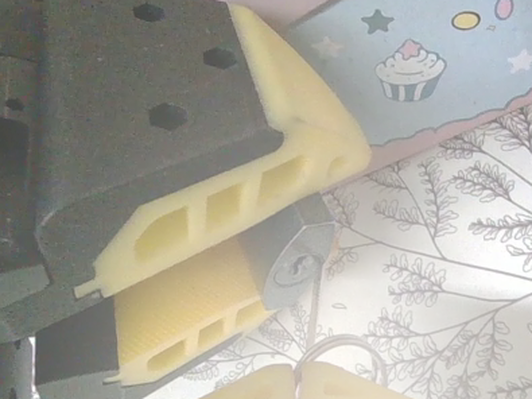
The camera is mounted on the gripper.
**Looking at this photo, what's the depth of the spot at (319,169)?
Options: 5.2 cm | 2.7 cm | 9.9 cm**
9.9 cm

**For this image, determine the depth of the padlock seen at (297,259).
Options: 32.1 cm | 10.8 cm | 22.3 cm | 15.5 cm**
10.8 cm

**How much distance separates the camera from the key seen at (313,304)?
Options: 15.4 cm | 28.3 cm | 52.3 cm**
15.4 cm

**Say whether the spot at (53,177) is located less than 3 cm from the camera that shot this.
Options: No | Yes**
No

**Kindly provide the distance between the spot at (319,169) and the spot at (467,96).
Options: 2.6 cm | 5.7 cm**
5.7 cm

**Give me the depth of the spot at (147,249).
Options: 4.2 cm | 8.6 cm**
8.6 cm

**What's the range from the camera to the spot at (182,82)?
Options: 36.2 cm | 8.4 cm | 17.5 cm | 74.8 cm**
8.4 cm

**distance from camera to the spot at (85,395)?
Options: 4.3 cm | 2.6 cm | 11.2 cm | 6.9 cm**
11.2 cm

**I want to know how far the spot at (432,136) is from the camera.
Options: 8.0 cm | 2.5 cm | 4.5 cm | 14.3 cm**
14.3 cm

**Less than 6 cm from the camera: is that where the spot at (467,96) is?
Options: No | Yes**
No

